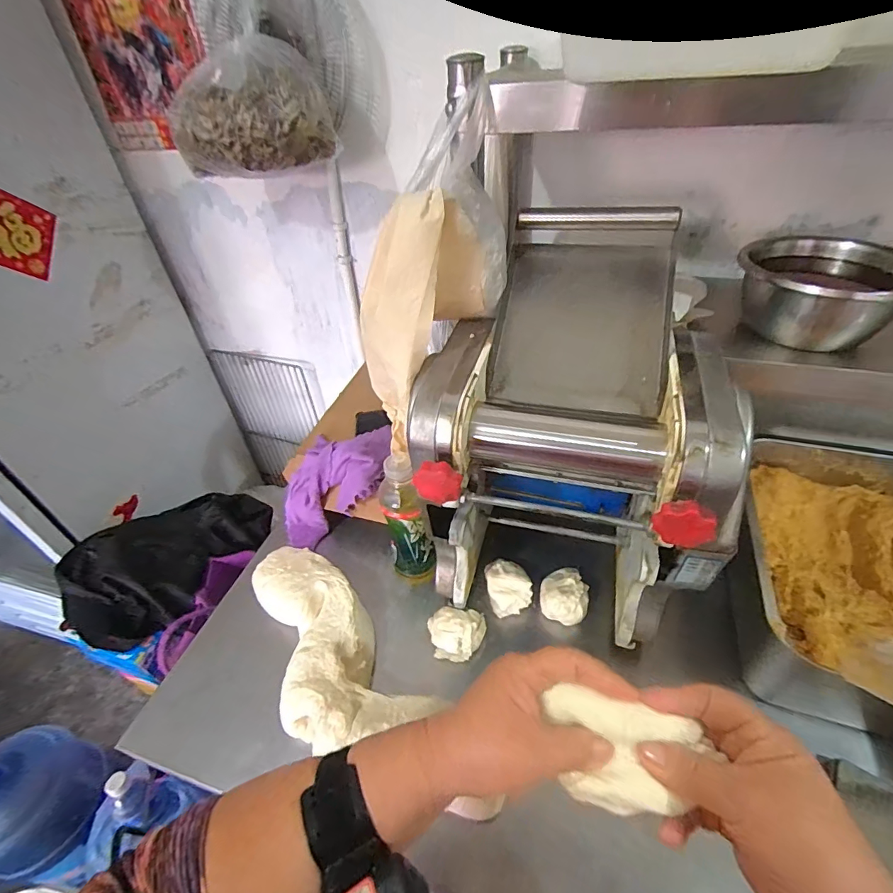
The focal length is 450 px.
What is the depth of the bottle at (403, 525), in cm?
62.7
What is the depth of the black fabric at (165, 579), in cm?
95.8
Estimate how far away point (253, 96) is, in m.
0.616
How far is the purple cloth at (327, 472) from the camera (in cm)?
77.3
